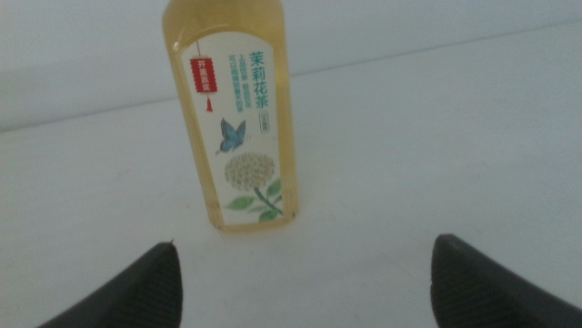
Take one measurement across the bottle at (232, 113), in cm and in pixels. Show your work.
True span ~ 5.6 cm
Edge pixels: (185, 118), (290, 109)
Span in the image = sqrt((290 - 185)**2 + (118 - 109)**2) = 105 px
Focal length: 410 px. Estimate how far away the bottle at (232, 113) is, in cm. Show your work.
Distance = focal length * true span / span in the image = 410 * 5.6 / 105 = 21.9 cm
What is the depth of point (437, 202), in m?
0.276
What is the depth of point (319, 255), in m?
0.245
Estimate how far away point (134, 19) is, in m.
0.374
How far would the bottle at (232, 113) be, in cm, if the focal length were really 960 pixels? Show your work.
Distance = focal length * true span / span in the image = 960 * 5.6 / 105 = 51.2 cm
